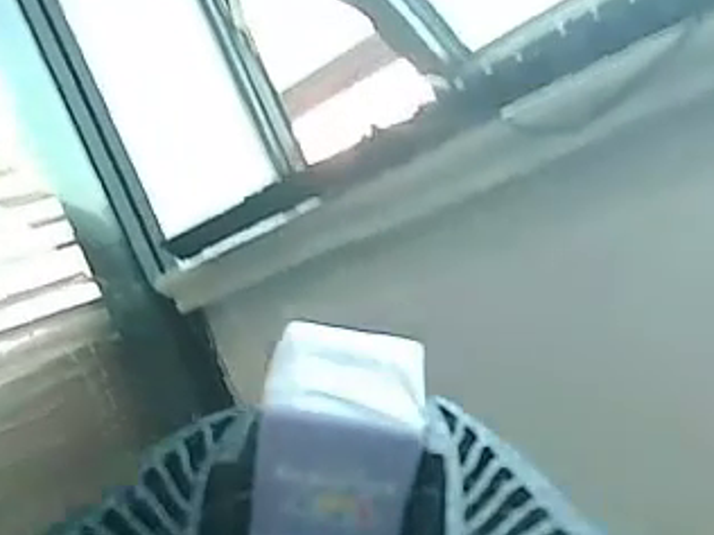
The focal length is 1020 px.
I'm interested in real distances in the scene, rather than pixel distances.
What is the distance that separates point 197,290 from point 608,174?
35.3 cm

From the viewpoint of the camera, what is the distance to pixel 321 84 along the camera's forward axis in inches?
53.73

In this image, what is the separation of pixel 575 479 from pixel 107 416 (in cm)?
36.7

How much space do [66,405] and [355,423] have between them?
70.5cm

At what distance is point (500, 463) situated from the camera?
0.114 meters

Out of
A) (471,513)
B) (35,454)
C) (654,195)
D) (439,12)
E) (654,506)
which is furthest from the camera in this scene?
(439,12)

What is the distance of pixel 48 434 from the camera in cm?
76.7

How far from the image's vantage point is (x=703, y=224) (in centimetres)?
50.9

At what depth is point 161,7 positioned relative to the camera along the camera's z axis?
88.6 cm

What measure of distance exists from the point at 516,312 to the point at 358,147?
0.451 feet

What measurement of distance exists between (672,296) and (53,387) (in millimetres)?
469

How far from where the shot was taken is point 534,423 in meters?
0.636

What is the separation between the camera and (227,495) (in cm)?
11.5

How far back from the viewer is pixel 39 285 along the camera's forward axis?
2.599 ft

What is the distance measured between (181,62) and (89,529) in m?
0.815

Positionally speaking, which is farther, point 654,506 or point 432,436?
point 654,506

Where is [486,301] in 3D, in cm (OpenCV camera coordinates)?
(8.0, 2.1, 62.2)

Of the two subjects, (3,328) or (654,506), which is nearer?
(654,506)

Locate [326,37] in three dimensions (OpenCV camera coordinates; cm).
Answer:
(-3.9, -29.8, 130.7)

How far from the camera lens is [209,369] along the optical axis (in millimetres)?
812

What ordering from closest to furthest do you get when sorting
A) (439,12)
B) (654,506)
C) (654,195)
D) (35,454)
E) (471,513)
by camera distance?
1. (471,513)
2. (654,195)
3. (654,506)
4. (35,454)
5. (439,12)

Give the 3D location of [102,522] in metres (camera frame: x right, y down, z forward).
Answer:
(-0.025, 0.025, 0.103)

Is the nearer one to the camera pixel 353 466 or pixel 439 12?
pixel 353 466
